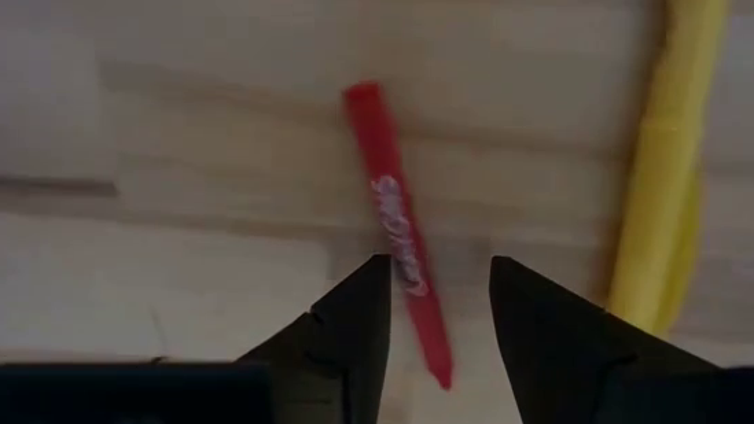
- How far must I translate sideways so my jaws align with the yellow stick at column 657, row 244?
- right by 4.9 cm
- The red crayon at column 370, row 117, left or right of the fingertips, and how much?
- left by 1.8 cm
